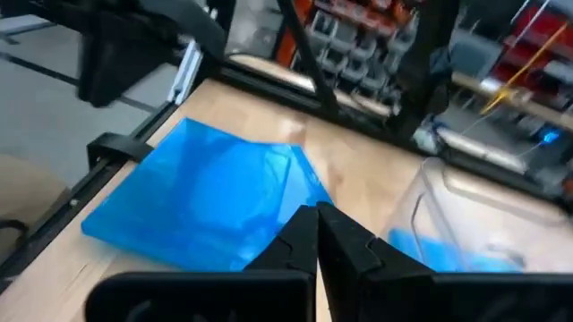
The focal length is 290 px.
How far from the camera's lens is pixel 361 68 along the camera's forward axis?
199.8cm

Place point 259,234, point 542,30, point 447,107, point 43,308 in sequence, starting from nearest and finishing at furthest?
1. point 43,308
2. point 259,234
3. point 447,107
4. point 542,30

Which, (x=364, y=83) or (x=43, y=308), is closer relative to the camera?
(x=43, y=308)

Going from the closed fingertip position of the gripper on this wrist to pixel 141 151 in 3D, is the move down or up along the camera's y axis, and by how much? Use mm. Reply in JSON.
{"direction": "up", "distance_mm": 30}

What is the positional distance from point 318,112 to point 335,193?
186 millimetres

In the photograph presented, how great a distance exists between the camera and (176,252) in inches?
8.39

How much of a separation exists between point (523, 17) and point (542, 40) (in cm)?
39.4

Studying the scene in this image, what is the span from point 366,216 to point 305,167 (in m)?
0.10

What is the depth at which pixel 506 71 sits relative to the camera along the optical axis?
3964mm

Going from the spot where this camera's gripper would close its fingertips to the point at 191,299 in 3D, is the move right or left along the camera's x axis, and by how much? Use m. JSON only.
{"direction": "left", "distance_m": 0.023}

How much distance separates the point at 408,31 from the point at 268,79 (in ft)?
5.48

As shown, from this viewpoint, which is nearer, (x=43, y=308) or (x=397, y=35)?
(x=43, y=308)

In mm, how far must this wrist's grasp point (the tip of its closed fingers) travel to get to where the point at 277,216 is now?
173

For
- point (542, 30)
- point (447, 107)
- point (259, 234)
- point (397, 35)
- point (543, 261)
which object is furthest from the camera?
point (542, 30)

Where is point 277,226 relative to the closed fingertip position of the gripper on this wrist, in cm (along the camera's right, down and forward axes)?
(-2.1, 4.1, 15.9)

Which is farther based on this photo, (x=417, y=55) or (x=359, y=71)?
(x=359, y=71)

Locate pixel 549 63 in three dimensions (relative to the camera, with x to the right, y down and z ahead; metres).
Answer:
(3.330, -1.257, 3.689)

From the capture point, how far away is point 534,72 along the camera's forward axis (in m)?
3.79

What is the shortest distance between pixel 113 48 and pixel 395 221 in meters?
0.34

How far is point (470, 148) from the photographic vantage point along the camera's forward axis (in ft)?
2.08

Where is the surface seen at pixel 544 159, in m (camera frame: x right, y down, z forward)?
(2.266, -0.025, 2.549)

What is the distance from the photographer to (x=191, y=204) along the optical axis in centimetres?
24.8

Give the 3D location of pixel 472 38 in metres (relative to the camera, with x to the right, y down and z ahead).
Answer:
(1.144, -0.773, 1.794)

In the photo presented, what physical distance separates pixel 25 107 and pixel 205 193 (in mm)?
1695

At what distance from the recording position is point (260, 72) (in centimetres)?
53.2

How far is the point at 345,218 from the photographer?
0.09m

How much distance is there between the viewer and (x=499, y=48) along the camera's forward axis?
1.80 metres
